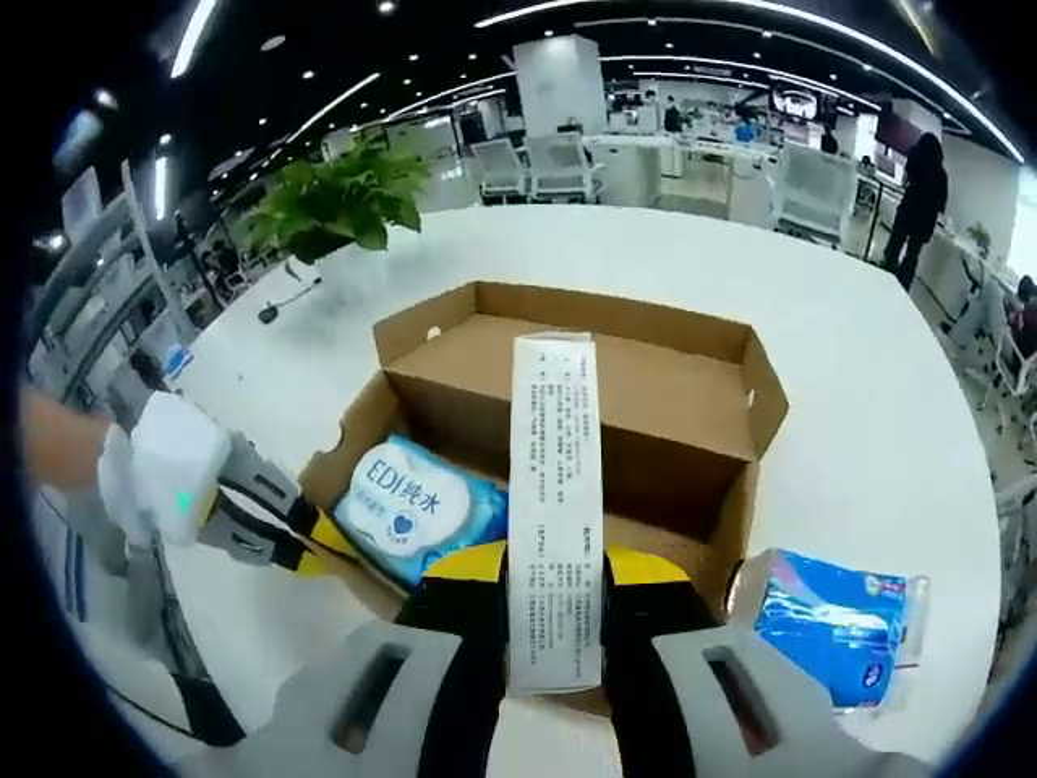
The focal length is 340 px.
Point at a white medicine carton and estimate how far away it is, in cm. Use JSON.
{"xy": [551, 487], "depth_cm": 9.6}
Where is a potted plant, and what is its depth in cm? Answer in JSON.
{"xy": [341, 195], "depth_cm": 42.6}
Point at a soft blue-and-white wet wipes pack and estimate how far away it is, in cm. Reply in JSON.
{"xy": [413, 503], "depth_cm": 21.4}
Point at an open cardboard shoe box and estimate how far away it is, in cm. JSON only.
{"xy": [648, 381], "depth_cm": 25.2}
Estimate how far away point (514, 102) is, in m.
3.90
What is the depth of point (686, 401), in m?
0.23
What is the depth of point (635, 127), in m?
3.85
